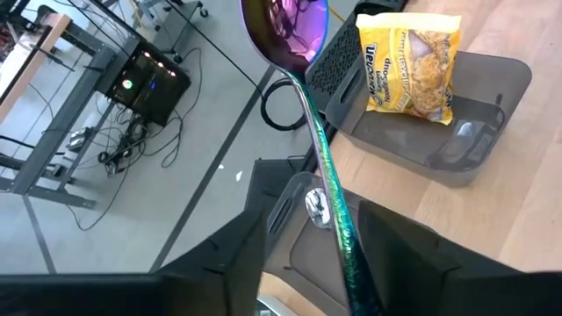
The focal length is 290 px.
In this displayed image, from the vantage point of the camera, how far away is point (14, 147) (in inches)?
95.98

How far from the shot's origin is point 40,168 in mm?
2023

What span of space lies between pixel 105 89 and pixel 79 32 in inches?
16.22

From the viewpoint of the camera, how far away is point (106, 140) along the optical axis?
2.620m

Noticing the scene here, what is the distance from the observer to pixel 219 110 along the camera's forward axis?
6.610 feet

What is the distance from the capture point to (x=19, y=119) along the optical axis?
98.75 inches

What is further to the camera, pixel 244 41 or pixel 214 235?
pixel 244 41

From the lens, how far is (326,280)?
385mm

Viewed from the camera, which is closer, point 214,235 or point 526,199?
point 214,235

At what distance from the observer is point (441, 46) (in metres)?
0.307

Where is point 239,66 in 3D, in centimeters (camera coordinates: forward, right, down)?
(209.4, -32.5, -69.8)

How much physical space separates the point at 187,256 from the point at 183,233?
1825 millimetres

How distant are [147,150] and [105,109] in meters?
0.531

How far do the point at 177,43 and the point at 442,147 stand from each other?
2.779 meters

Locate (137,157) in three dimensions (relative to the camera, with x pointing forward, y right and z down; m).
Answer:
(2.314, -1.193, -0.027)

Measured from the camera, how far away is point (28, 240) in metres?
2.661

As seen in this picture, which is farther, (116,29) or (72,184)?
(72,184)
